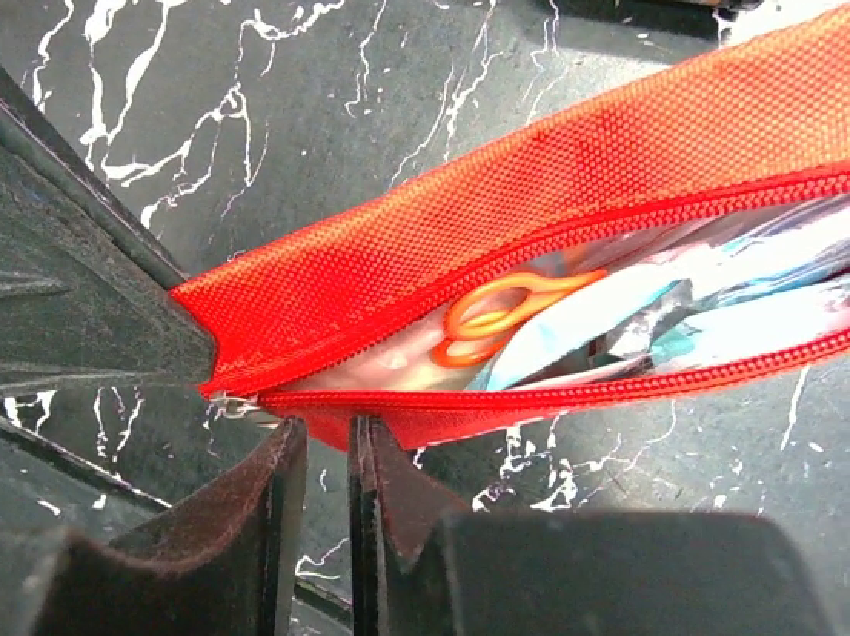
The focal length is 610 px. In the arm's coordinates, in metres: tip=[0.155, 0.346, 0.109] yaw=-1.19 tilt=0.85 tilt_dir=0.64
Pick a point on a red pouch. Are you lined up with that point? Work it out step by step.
Red pouch: at (735, 129)
Spot straight below the gripper: (326, 427)
Error right in the picture: about 0.082 m
Error up in the picture: about 0.061 m
Picture right, in the arm's axes = (cos(yaw), sin(yaw)) = (cos(-1.19), sin(-1.19)) = (0.372, -0.928)
Picture up, in the arm's axes = (-sin(yaw), cos(yaw)) = (0.928, 0.372)
Move = error right * picture right + error up * picture up = 0.082 * (0.372, -0.928) + 0.061 * (0.928, 0.372) = (0.087, -0.053) m
New position = tip + move = (0.155, 0.346) + (0.087, -0.053) = (0.242, 0.293) m
Distance to move = sqrt(0.087^2 + (-0.053)^2) = 0.102 m
Lined up (within 0.02 m)? 0.102 >= 0.02, so no
